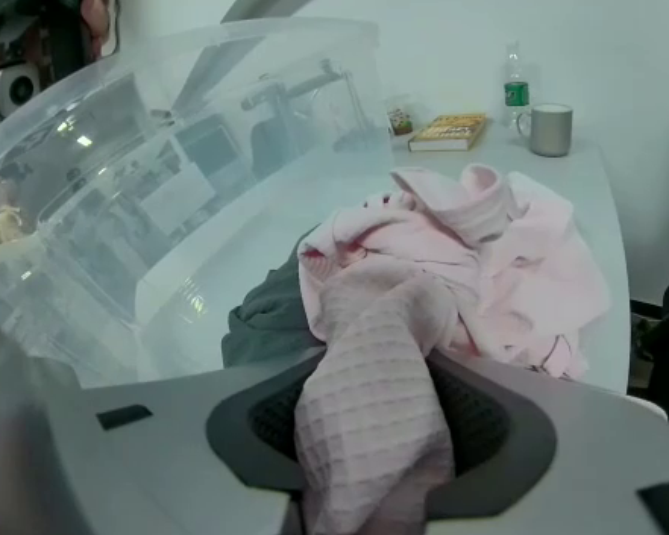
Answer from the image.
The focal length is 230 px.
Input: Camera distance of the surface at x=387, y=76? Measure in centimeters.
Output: about 61.7 centimeters
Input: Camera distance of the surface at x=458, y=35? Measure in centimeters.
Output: about 37.7 centimeters
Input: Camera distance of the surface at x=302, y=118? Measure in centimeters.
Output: about 51.6 centimeters
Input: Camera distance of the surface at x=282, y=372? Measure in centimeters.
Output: about 9.0 centimeters
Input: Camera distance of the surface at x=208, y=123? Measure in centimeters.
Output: about 48.0 centimeters
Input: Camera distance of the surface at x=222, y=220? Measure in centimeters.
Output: about 54.8 centimeters
